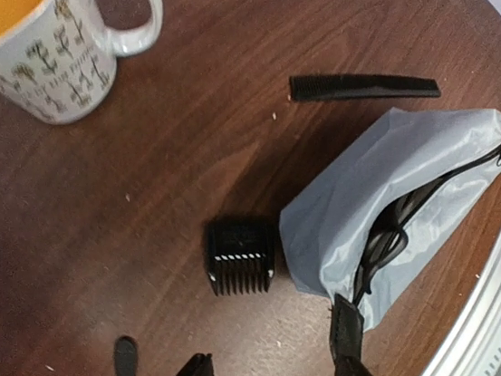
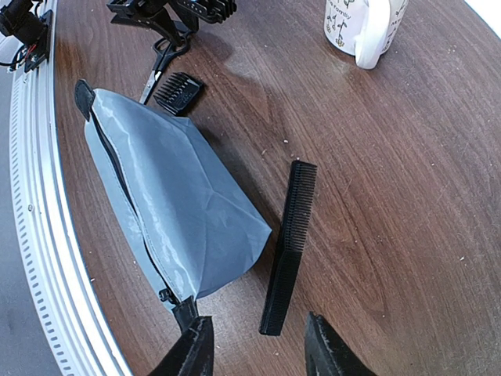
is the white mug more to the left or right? Right.
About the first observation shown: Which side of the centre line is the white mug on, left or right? Left.
